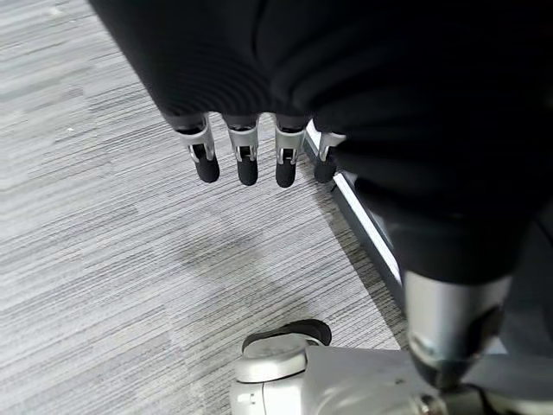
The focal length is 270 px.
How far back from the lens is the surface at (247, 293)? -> 0.629 meters.
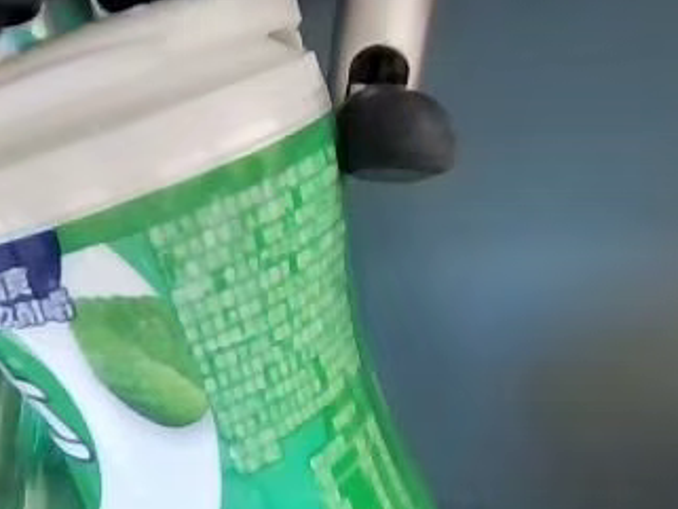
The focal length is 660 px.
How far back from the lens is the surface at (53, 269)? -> 0.088 meters.
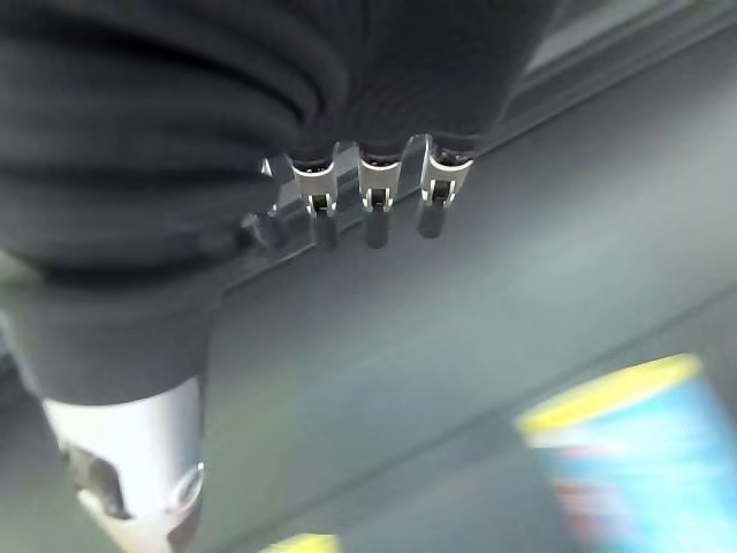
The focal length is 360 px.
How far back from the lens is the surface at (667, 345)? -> 0.393 meters.
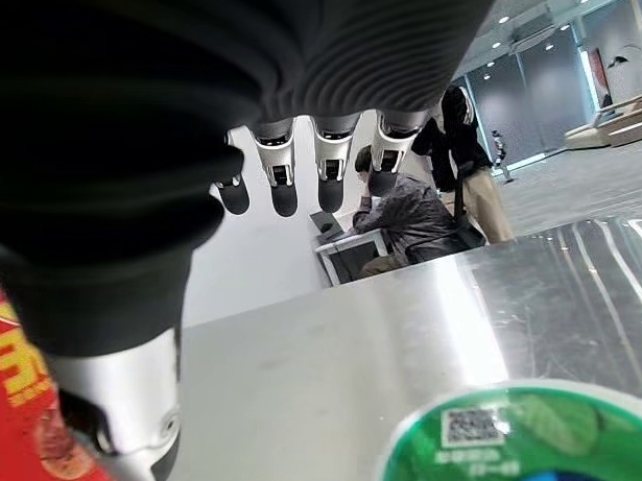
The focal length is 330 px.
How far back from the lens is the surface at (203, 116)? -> 0.051 meters.
